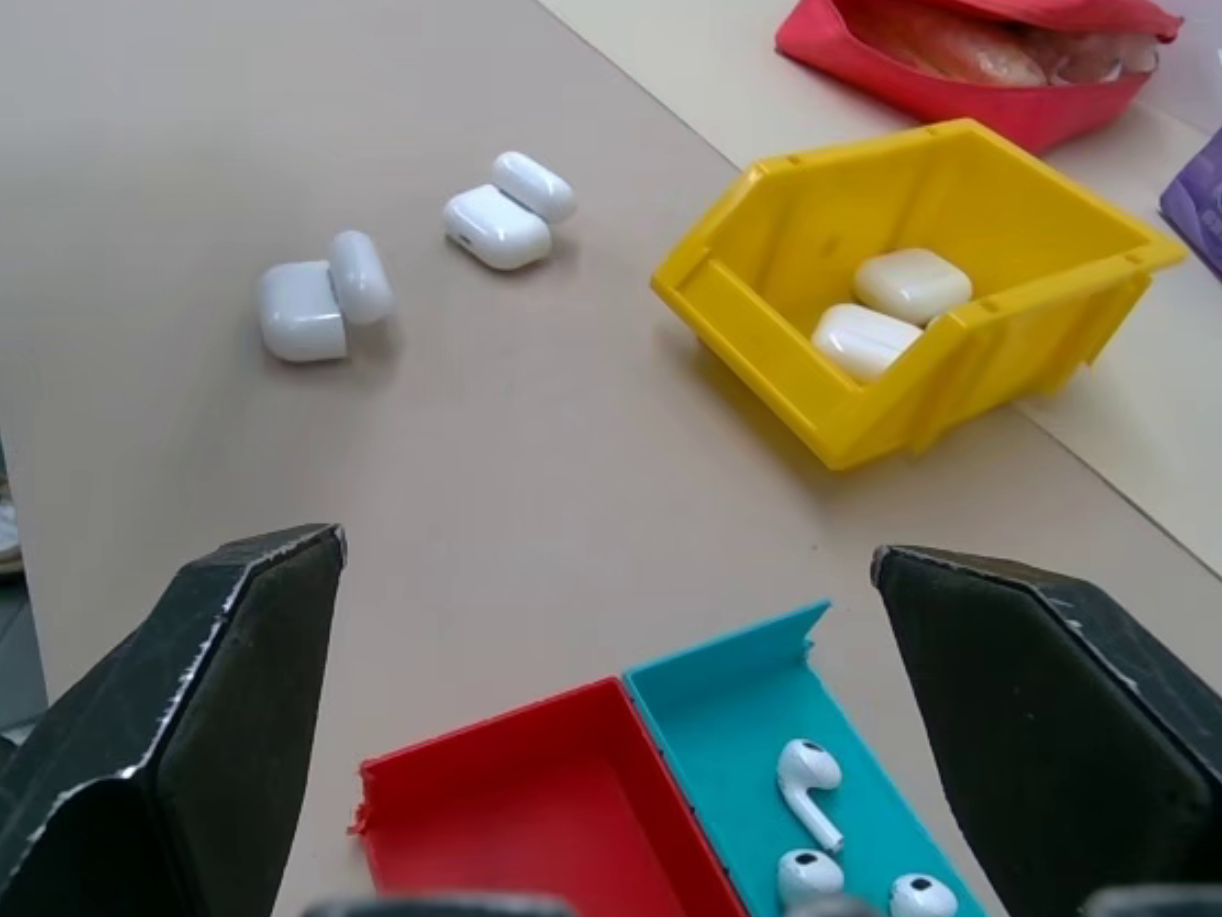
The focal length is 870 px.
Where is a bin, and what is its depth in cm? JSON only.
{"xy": [770, 225], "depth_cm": 36.4}
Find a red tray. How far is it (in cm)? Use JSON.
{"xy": [550, 797], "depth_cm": 23.1}
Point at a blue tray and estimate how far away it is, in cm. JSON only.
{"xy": [721, 704], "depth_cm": 25.5}
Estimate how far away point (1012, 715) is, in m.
0.07
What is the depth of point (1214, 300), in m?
0.49
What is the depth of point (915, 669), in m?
0.09
